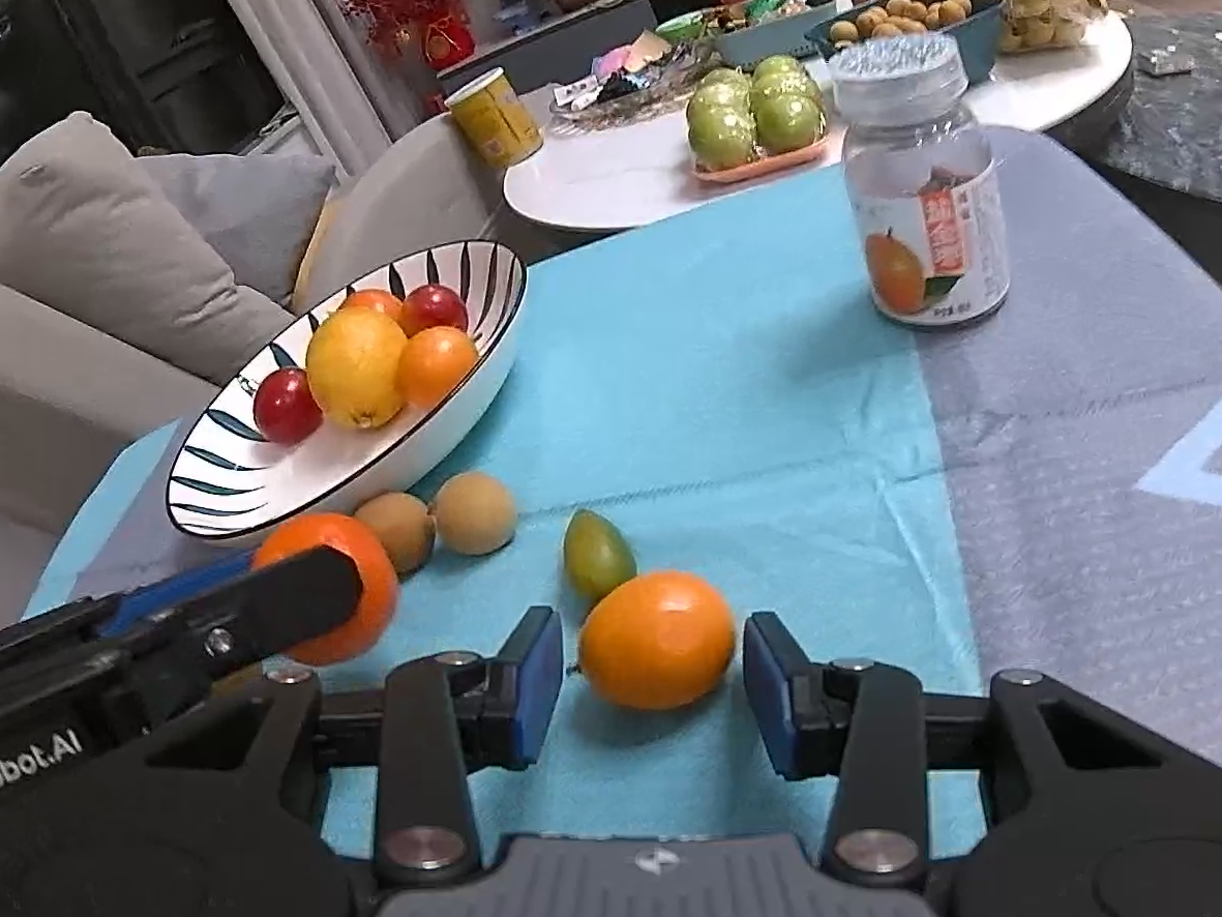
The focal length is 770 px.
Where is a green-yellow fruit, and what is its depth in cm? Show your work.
Position in the image: (596, 554)
Edges: (563, 573), (621, 533)
Size in pixels = √((621 - 563)² + (573 - 533)²) = 70 px
Real size ≈ 1.8 cm
Distance from the camera = focal length × real size / size in pixels = 770 × 1.8 / 70 = 19.8 cm
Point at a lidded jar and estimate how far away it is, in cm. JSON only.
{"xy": [927, 210], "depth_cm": 20.5}
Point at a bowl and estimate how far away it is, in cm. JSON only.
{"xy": [229, 500], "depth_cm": 29.5}
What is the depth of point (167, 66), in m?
1.605
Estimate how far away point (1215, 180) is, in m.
0.542
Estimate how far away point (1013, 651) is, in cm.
14.7
